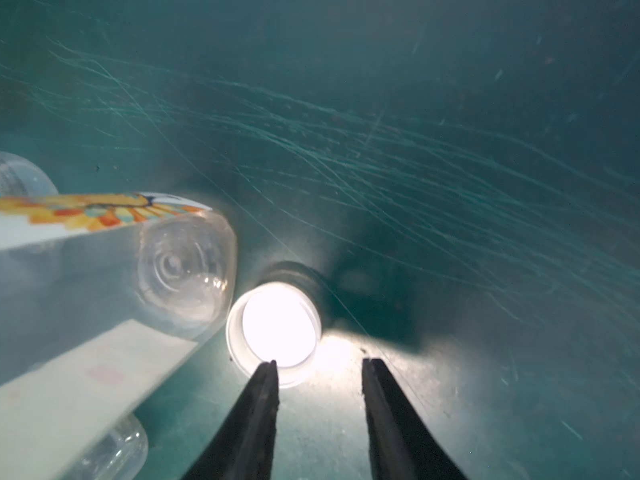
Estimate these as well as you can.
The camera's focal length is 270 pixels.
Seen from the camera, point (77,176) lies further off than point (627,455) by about 1 inch.
